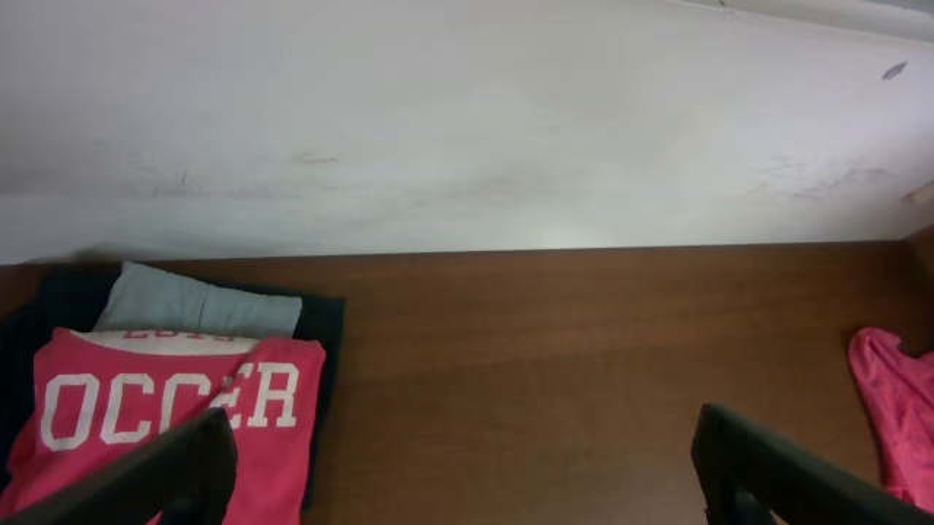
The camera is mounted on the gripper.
Q1. How far does the light blue-grey garment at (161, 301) sit to either side of the jaws in cm? Leave out the unit. Use signs: + is right.
A1. -25.8

Q2. Robot, how far forward along the approach axis is the light blue-grey garment from your fingertips in cm? Leave out the unit.
A2. 27.0

